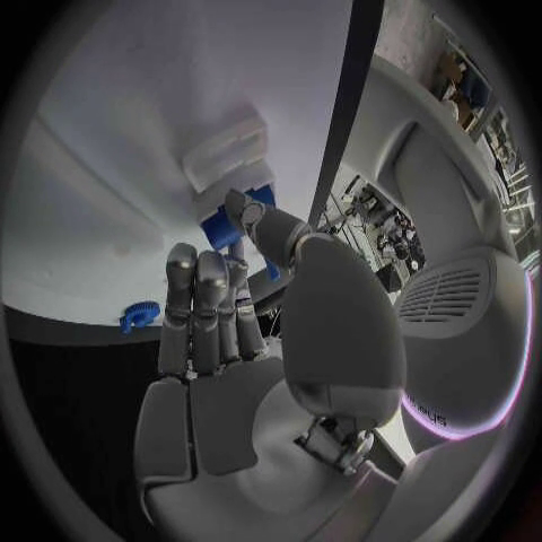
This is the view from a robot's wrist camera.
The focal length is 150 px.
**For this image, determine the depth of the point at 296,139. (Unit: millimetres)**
106 mm

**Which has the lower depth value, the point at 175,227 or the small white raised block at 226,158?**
The small white raised block at 226,158

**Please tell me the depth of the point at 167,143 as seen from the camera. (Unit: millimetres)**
66 mm

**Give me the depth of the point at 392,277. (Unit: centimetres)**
236.4 cm

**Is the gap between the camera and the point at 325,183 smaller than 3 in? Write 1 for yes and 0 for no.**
0

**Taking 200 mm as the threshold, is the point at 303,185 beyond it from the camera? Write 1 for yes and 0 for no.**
0

